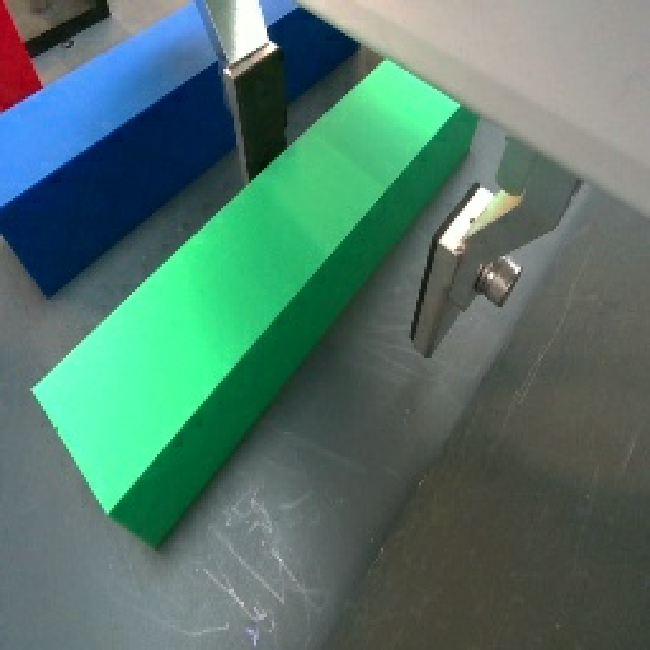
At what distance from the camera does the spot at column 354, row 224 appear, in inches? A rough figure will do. Approx. 5 inches
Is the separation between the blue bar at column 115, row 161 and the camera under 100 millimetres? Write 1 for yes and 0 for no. 0
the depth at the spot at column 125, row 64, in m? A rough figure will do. Approx. 0.17 metres
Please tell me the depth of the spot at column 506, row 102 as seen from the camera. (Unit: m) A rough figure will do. Approx. 0.06 metres
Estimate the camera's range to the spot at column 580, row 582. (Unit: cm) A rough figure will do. Approx. 8 centimetres
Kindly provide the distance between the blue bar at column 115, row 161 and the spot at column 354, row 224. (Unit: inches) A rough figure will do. Approx. 4 inches
